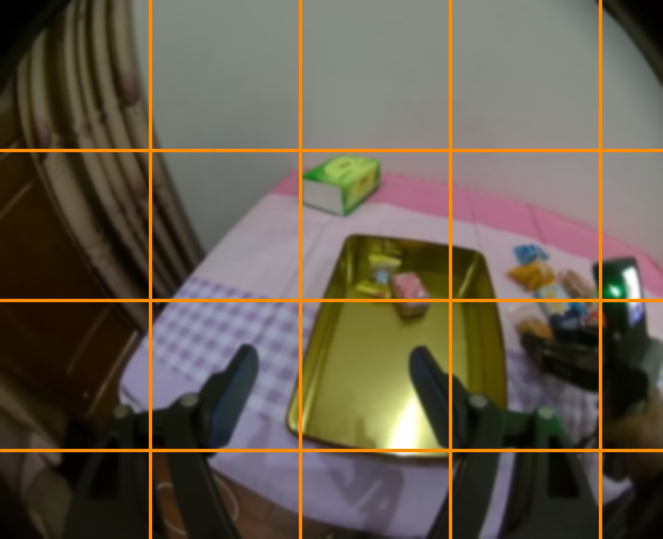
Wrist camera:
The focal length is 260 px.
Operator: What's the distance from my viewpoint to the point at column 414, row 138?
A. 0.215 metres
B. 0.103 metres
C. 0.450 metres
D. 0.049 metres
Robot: C
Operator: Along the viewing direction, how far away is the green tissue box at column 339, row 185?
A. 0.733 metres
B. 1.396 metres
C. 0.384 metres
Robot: C
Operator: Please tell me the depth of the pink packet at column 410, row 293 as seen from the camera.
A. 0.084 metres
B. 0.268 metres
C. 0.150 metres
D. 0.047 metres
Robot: B
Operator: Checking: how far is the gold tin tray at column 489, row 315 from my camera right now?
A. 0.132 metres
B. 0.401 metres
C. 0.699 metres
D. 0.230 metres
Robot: D
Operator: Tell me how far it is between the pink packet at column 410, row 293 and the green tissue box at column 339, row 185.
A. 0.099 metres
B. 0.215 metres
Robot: B
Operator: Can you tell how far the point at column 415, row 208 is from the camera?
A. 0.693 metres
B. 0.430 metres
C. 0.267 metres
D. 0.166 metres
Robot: B
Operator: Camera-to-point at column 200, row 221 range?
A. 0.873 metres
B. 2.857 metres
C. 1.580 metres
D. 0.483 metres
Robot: A
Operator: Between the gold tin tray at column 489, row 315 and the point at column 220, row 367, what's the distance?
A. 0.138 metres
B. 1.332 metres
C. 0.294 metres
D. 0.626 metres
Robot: C
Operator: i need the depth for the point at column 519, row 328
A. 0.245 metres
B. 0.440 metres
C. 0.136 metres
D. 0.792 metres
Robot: A
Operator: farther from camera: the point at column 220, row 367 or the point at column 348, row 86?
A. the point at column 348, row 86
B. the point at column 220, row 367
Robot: A
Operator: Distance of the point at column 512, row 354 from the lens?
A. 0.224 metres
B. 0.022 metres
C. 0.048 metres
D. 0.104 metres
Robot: A
